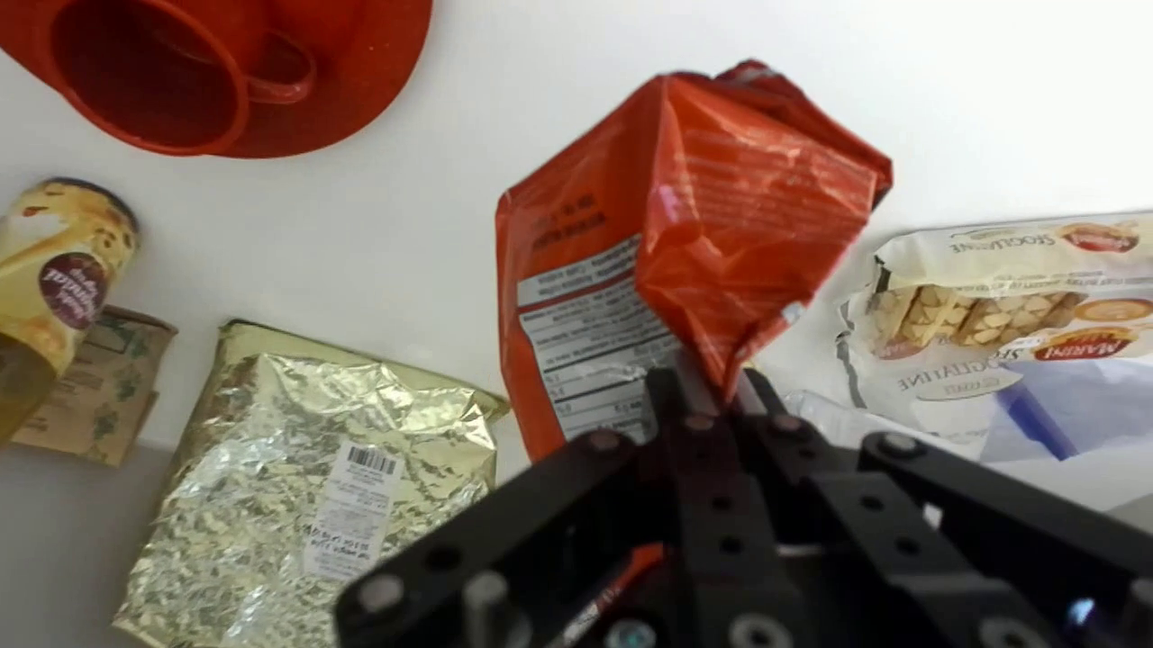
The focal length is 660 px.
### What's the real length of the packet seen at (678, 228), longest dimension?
10.0 centimeters.

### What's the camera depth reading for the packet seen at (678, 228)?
13.4 centimeters.

